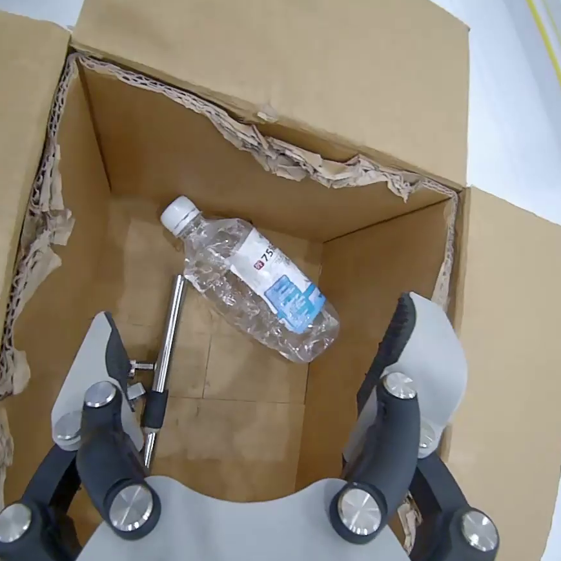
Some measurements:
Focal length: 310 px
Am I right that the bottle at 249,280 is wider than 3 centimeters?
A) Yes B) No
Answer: A
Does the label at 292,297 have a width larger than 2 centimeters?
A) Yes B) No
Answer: A
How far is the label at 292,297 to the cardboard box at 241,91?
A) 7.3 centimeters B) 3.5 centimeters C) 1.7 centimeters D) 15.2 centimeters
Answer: D
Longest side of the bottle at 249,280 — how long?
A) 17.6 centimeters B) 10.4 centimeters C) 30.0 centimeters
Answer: A
